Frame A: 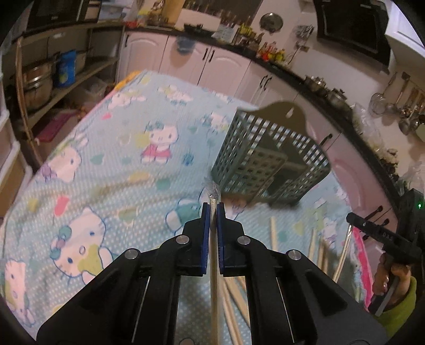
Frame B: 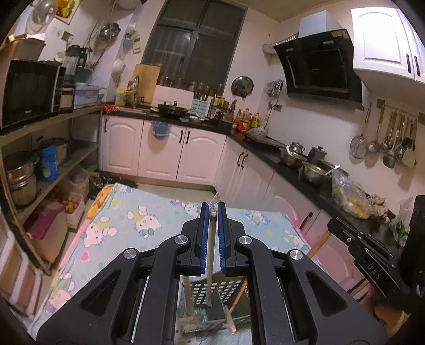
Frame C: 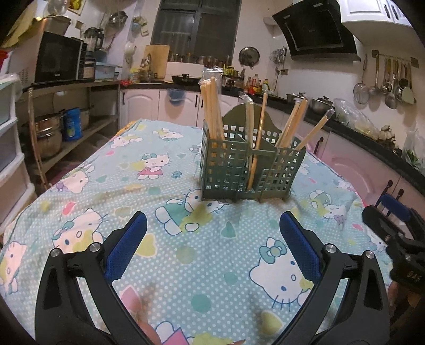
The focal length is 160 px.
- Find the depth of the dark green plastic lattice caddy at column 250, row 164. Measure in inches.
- Maybe 10.4 inches.
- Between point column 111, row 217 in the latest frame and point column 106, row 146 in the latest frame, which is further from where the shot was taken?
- Point column 106, row 146 in the latest frame is further.
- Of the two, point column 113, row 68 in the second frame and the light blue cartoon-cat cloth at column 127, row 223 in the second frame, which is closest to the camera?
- The light blue cartoon-cat cloth at column 127, row 223 in the second frame, I think.
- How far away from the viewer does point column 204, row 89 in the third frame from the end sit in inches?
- 21.7 inches, roughly.
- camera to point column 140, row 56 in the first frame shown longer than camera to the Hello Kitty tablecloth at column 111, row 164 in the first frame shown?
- yes
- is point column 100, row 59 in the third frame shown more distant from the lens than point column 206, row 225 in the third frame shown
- yes
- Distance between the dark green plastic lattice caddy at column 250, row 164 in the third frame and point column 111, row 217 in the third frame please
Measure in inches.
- About 9.2 inches.
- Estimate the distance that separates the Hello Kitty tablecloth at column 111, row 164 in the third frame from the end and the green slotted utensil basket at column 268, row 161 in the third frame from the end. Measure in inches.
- Approximately 8.9 inches.
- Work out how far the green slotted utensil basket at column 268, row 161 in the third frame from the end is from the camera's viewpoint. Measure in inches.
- Looks like 7.9 inches.
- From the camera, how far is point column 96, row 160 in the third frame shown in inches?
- That's 12.8 inches.
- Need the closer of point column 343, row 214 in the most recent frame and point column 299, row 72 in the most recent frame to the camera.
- Point column 343, row 214 in the most recent frame, I think.
